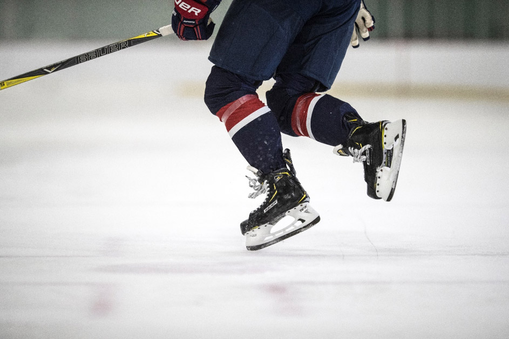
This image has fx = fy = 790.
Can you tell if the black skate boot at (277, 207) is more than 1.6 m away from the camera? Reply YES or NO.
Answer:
YES.
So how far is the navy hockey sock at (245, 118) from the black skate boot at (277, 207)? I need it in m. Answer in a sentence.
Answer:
From the navy hockey sock at (245, 118) to the black skate boot at (277, 207) it is 0.33 m.
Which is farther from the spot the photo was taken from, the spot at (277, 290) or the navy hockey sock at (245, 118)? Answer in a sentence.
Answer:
Comparing the spot at (277, 290) with the navy hockey sock at (245, 118), the object at greater depth is the navy hockey sock at (245, 118).
